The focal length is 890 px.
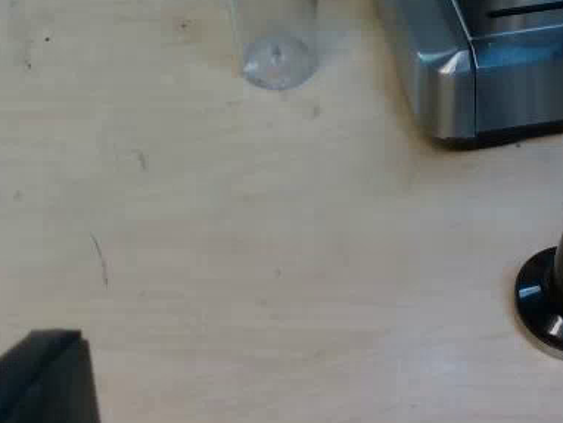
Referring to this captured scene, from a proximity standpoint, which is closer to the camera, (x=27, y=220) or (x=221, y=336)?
(x=221, y=336)

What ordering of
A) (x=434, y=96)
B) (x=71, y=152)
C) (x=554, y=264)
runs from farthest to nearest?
(x=71, y=152), (x=434, y=96), (x=554, y=264)

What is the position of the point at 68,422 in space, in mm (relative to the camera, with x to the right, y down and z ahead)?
(-25, 25, 110)

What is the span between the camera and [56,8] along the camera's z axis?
504 mm

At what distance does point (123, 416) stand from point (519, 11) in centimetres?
24.6

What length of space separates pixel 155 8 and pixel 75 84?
6.9 centimetres

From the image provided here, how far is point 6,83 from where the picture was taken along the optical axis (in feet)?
1.541

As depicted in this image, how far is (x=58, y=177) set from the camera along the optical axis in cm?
42.9

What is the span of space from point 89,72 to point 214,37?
0.224ft

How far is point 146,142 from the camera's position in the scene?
440mm

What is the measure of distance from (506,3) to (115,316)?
223mm

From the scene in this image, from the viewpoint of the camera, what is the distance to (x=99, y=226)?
0.410 metres

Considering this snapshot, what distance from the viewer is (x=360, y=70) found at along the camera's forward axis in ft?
1.517

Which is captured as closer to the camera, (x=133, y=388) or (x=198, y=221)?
(x=133, y=388)

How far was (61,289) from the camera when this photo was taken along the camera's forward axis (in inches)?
15.37

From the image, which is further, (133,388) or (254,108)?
(254,108)

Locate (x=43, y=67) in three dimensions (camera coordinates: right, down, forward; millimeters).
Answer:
(-124, -76, 475)

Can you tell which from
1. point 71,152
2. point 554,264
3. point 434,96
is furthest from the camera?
point 71,152

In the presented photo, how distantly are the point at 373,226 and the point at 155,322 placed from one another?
0.341 feet

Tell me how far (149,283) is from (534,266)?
0.164m

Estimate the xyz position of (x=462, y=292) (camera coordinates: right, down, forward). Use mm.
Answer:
(77, 35, 377)

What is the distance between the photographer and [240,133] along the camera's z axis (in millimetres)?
440

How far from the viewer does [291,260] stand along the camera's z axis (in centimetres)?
39.2
